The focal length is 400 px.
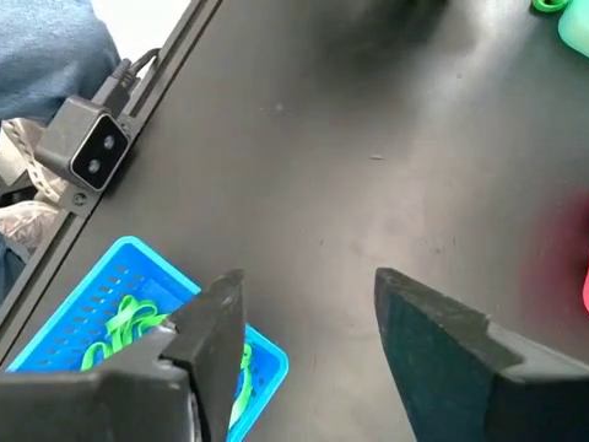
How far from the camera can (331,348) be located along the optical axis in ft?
0.866

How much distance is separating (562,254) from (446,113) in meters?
0.131

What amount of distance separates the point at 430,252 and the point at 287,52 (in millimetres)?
185

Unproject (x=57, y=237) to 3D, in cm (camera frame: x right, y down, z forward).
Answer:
(-16.3, 1.1, 26.2)

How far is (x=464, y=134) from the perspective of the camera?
1.016 feet

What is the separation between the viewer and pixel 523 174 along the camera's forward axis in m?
0.307

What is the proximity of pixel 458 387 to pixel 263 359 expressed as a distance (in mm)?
167

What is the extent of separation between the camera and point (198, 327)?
0.071m

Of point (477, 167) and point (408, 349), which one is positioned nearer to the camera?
point (408, 349)

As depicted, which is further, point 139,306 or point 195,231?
point 195,231

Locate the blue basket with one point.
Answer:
(142,325)

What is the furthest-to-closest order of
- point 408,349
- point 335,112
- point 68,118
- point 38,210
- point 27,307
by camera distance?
1. point 38,210
2. point 335,112
3. point 27,307
4. point 68,118
5. point 408,349

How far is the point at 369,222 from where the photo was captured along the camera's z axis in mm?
286

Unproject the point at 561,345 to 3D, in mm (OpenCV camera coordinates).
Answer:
(180, 84, 281)

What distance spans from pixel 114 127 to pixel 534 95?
314mm

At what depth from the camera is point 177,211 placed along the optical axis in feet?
0.897

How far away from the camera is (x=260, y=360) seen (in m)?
0.224

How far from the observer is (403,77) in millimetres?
316
